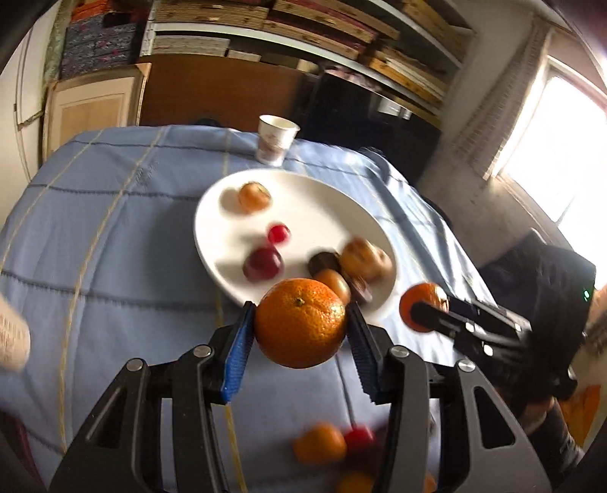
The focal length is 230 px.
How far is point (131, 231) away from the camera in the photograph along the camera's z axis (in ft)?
0.730

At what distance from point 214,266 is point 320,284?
0.428 feet

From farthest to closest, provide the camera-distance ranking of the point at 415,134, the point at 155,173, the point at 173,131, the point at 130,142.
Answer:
the point at 415,134, the point at 173,131, the point at 130,142, the point at 155,173

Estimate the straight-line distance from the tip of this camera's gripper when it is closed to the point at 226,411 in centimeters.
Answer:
11.2

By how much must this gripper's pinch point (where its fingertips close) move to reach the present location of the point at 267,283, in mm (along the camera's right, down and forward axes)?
(-33, -1, 106)

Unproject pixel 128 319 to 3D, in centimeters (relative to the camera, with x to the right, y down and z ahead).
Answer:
(-15.6, 6.3, 16.3)

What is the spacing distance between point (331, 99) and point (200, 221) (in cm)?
111.8

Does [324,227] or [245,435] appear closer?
[245,435]

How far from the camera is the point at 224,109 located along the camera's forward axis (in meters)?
0.984

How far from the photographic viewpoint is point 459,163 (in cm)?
125.8

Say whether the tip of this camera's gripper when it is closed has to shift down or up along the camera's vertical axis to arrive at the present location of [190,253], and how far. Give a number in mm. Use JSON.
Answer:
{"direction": "up", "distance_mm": 31}

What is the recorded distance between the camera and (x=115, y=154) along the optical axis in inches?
11.92

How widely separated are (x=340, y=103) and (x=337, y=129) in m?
0.152

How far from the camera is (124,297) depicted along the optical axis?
0.174 meters

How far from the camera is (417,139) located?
1297 mm

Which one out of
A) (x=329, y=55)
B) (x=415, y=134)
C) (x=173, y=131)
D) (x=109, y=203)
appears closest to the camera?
(x=109, y=203)

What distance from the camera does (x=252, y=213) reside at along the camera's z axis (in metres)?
0.303

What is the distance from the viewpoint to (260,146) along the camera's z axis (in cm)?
40.7

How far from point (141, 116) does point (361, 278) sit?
4.132ft

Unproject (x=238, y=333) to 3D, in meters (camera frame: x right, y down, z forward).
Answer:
(-0.026, 0.034, 0.091)

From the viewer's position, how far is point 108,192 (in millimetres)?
245

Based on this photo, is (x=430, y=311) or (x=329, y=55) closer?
(x=430, y=311)

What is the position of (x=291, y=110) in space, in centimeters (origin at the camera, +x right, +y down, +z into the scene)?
(-4.6, -74.6, 109.2)

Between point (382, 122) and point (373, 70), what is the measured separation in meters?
0.335

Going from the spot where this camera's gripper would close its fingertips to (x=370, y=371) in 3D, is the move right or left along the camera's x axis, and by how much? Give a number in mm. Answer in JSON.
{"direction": "right", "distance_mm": 25}

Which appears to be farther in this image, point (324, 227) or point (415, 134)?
point (415, 134)

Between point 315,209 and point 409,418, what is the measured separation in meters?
0.333
